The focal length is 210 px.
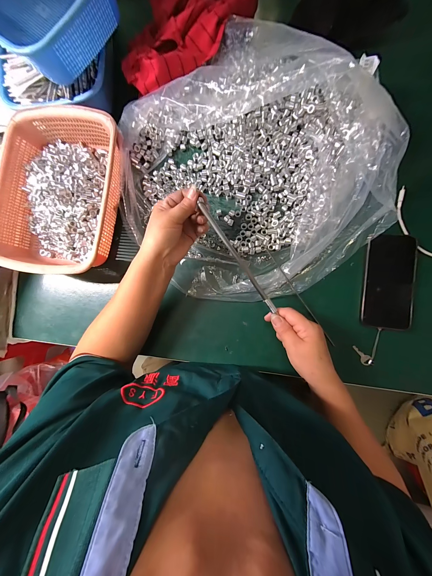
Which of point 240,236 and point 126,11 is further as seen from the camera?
point 126,11

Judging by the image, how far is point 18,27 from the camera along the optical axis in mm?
361

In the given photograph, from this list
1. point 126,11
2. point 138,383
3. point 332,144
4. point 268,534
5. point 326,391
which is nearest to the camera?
point 268,534

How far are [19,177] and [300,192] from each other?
0.533 m

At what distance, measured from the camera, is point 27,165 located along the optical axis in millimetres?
417

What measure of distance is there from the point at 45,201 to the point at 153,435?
45.4 centimetres

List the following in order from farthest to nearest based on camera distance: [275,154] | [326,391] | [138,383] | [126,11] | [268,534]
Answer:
1. [126,11]
2. [275,154]
3. [326,391]
4. [138,383]
5. [268,534]

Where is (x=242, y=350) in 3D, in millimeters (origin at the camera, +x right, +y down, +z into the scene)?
(49, 115, 393)

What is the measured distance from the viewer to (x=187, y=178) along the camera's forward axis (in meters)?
0.419

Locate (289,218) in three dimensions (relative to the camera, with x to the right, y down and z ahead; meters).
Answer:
(0.134, -0.126, 0.388)

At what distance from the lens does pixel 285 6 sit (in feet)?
1.484

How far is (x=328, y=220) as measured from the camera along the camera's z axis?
0.375 meters

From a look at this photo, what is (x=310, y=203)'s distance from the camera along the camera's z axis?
0.380m

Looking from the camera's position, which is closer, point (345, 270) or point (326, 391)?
point (326, 391)

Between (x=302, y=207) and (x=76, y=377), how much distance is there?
433mm

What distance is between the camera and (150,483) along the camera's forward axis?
15.1 cm

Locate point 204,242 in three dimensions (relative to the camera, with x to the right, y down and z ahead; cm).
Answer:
(-2.1, -8.6, 40.8)

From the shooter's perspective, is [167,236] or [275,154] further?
[275,154]

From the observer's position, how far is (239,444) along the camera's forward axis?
0.205m

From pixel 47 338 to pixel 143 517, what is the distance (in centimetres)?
42.0

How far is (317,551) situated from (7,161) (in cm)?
64.9

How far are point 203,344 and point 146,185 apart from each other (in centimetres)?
33.0

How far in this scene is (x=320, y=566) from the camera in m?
0.130
